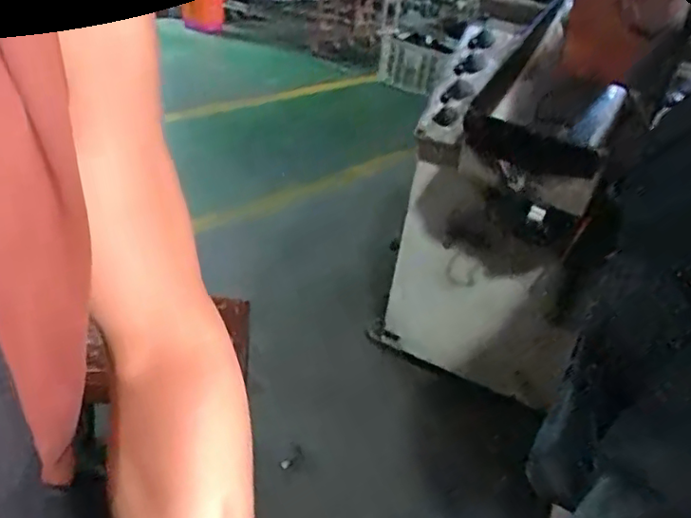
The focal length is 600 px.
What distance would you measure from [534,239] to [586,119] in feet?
0.76

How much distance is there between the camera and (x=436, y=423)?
1472 mm

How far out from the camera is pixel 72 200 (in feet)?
0.86

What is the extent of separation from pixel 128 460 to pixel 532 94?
39.99 inches

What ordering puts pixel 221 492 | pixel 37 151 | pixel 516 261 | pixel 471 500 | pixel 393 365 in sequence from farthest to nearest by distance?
pixel 393 365 → pixel 471 500 → pixel 516 261 → pixel 221 492 → pixel 37 151

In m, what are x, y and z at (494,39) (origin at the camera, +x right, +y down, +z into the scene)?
(0.310, -0.455, 1.240)

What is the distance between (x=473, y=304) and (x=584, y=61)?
603mm

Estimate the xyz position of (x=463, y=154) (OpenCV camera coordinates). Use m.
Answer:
(0.236, -0.209, 1.195)

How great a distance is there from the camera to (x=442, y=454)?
144.1 centimetres

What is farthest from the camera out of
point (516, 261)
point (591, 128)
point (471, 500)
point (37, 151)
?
point (471, 500)

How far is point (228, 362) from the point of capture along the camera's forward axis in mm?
370

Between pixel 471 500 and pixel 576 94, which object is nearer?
pixel 576 94

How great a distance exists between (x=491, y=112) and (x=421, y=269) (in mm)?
425

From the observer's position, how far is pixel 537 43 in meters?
1.15

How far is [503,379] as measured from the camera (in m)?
1.33

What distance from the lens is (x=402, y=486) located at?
4.867ft

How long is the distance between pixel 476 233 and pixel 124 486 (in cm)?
98.4

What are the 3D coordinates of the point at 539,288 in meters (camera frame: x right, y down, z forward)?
(0.389, 0.060, 1.199)

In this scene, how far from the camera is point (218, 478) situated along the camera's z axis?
325 millimetres

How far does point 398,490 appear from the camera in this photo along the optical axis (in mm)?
1487

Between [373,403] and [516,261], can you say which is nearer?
[516,261]

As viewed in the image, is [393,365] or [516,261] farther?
[393,365]

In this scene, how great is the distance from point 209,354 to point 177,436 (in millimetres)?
50
